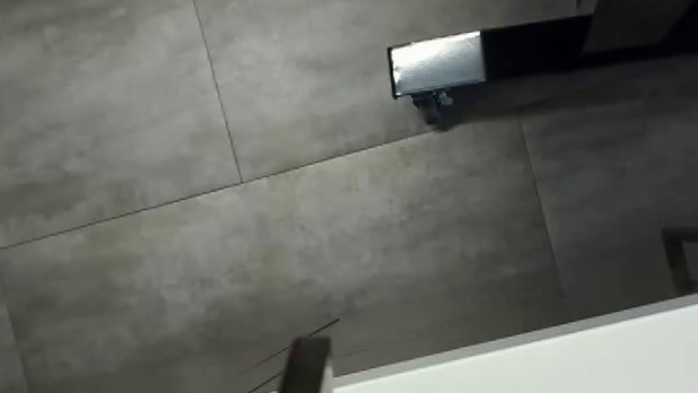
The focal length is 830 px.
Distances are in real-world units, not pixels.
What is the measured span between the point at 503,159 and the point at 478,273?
7.36 inches

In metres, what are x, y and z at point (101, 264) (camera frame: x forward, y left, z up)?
(1.463, 0.428, -0.121)

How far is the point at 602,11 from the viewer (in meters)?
0.849

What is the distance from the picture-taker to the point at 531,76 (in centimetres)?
119.3

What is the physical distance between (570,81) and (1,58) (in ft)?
3.189

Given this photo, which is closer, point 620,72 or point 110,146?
point 620,72

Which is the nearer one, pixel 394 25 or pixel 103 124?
pixel 394 25

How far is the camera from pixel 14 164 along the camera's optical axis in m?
1.499

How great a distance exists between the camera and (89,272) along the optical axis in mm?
1468

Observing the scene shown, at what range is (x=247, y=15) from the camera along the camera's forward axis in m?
1.409

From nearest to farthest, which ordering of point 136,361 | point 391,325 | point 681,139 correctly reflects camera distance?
point 681,139 < point 391,325 < point 136,361

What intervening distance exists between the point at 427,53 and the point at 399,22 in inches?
6.80

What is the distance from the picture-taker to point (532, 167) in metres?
1.306

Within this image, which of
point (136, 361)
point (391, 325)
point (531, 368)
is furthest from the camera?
point (136, 361)

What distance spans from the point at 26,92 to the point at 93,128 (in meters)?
0.138

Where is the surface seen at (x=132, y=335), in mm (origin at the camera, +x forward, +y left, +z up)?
(1451, 374, -244)

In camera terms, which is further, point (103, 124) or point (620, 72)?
point (103, 124)

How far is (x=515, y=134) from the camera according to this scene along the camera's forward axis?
4.305 ft

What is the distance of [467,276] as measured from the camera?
132.5cm

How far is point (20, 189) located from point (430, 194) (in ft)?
2.369

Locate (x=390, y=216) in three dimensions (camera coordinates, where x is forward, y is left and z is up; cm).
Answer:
(135.3, -6.8, -3.3)

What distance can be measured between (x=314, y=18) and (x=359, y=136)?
0.673 feet

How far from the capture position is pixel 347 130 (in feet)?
4.496
